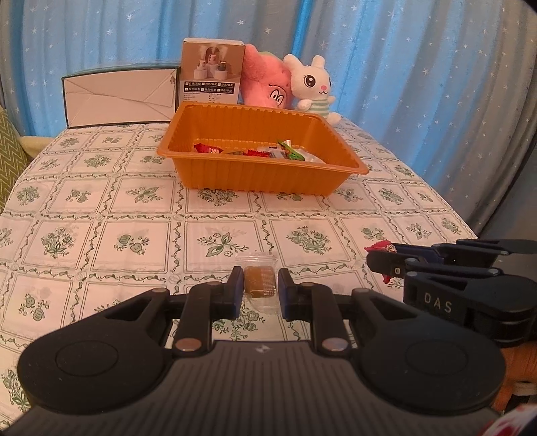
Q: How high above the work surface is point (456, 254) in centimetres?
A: ~10.8 cm.
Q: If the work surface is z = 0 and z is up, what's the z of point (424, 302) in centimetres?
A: ~10.5 cm.
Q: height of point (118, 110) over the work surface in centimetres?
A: ~3.2 cm.
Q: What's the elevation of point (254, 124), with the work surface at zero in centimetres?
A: ~3.5 cm.
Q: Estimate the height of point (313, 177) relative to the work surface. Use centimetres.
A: ~4.1 cm.
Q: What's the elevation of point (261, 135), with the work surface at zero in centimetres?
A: ~1.6 cm.
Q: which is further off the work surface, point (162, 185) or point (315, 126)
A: Point (315, 126).
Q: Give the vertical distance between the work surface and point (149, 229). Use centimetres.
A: ~0.0 cm.
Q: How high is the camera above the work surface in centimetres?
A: ~20.7 cm.
